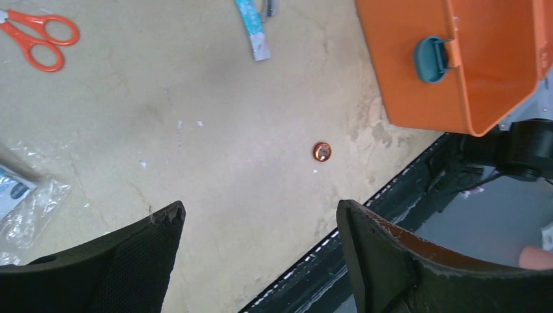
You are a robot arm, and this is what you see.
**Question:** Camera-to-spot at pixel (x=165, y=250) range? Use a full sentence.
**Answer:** In camera coordinates, the spot at pixel (x=165, y=250) has a depth of 120 millimeters.

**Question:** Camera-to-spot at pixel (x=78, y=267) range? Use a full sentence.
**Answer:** In camera coordinates, the spot at pixel (x=78, y=267) has a depth of 68 millimeters.

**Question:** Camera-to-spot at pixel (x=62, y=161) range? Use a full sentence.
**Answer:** In camera coordinates, the spot at pixel (x=62, y=161) has a depth of 255 millimeters.

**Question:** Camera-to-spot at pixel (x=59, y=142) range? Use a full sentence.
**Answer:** In camera coordinates, the spot at pixel (x=59, y=142) has a depth of 251 millimeters.

